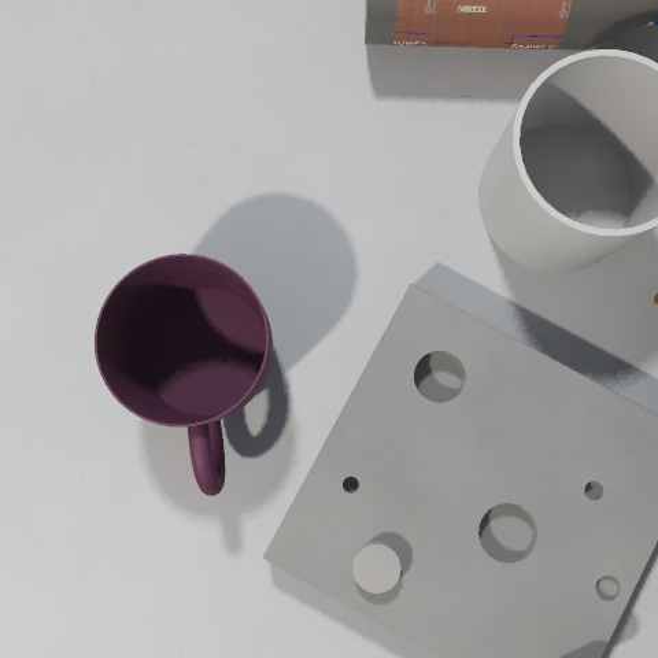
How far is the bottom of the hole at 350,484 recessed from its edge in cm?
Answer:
1.0
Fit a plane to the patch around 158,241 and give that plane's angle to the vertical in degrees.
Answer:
90
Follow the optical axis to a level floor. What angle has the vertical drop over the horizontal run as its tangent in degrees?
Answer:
83
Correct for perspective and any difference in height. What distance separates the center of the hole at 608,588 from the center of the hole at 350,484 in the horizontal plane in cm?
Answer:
13.5
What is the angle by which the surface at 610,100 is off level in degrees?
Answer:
90
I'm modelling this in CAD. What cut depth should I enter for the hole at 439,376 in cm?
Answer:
1.4
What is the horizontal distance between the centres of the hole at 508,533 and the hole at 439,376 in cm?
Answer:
8.3
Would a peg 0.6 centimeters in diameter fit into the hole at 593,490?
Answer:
yes
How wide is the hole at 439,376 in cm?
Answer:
2.6
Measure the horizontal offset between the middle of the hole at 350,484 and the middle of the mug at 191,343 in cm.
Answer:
10.3
